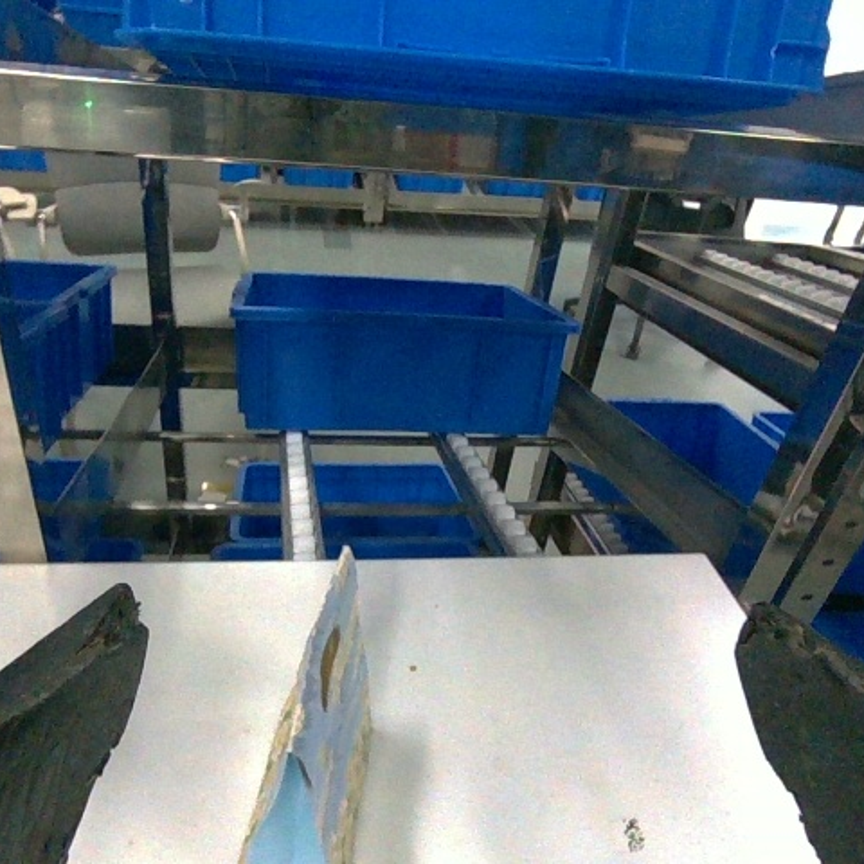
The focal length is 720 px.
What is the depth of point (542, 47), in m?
0.397
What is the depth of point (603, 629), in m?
0.555
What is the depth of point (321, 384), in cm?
98.5
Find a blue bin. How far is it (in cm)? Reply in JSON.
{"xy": [474, 378], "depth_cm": 102.1}
